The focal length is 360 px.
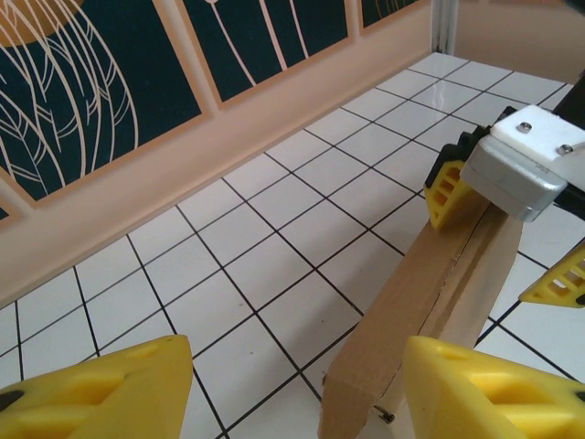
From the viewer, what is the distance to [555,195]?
156 mm

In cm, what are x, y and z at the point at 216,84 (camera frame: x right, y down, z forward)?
(-13.3, -24.4, 64.2)

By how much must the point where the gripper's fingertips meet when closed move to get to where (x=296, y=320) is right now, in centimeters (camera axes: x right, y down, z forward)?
(0.6, 8.9, 35.7)

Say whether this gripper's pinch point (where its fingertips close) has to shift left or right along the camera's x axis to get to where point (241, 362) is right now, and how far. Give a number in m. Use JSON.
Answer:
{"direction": "left", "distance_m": 0.060}

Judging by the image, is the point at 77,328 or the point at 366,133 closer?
the point at 77,328

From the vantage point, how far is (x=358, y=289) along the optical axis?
1.514 feet

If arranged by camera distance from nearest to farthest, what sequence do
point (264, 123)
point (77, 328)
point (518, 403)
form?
1. point (518, 403)
2. point (77, 328)
3. point (264, 123)

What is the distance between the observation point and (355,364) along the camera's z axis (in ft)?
0.779

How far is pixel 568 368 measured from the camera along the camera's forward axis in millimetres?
347

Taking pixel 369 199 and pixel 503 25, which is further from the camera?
pixel 503 25

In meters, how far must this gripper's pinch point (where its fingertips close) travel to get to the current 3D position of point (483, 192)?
0.142

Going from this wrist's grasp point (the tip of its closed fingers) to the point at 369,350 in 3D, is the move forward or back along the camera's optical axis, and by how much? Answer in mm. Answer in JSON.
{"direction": "forward", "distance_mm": 146}

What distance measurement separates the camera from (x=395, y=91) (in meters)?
0.769

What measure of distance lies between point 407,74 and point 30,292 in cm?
85.5

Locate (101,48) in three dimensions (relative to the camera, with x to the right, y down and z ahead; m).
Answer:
(-0.276, -0.252, 0.520)

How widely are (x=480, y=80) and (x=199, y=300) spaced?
68.3 cm

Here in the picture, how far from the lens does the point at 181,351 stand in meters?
0.087

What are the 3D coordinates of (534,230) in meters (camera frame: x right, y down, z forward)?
(0.313, 0.012, 0.460)

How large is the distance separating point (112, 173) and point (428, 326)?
0.569 metres

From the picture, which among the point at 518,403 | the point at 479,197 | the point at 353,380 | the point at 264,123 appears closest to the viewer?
the point at 518,403

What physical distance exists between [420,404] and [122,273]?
1.906 feet

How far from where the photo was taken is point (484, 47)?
0.816 metres

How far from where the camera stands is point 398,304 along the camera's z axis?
0.259 meters

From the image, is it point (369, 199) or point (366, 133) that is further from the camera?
point (366, 133)

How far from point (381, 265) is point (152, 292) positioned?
0.335 m

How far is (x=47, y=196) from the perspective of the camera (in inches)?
22.71

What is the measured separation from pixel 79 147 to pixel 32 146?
6.1 cm
